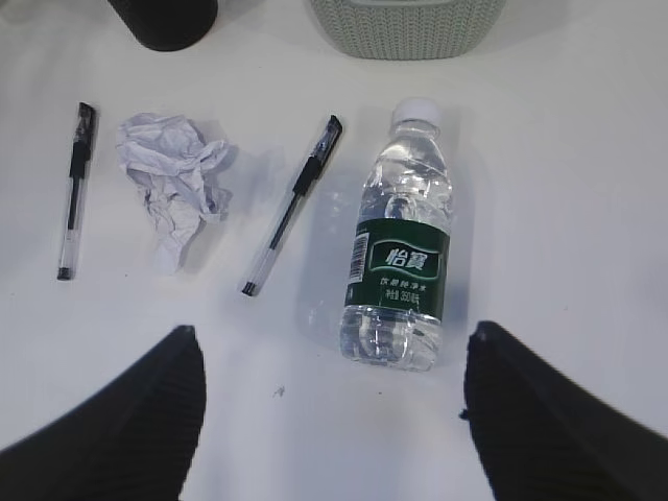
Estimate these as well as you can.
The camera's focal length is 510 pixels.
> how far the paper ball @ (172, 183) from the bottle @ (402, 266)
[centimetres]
17.0
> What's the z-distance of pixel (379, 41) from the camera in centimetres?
37.5
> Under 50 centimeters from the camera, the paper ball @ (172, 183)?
yes
